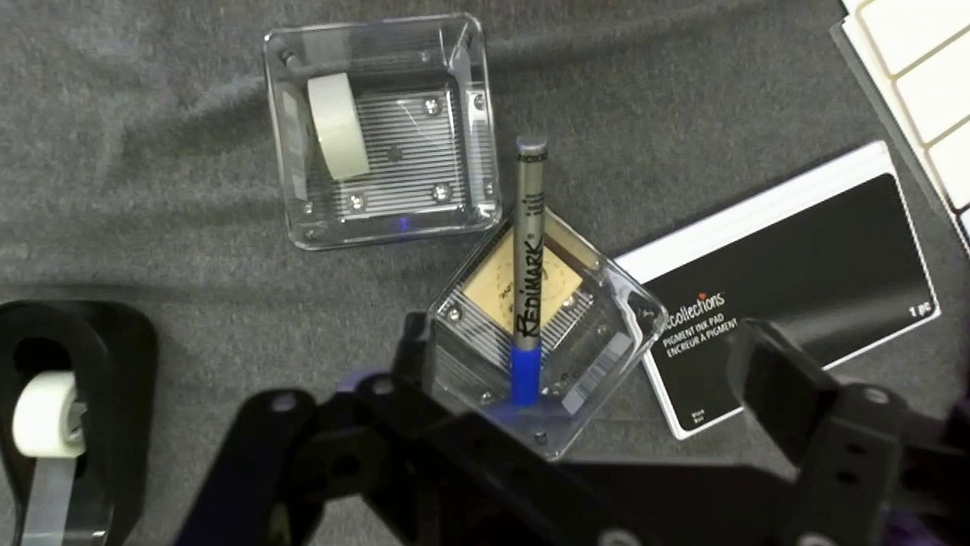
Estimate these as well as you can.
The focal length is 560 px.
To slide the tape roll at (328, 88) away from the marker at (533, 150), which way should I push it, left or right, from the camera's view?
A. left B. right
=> A
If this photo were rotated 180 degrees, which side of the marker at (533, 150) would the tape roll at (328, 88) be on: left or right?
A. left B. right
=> B
